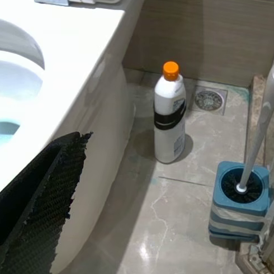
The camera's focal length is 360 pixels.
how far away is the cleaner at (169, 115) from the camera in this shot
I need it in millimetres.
761
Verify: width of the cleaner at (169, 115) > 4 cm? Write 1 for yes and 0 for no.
1
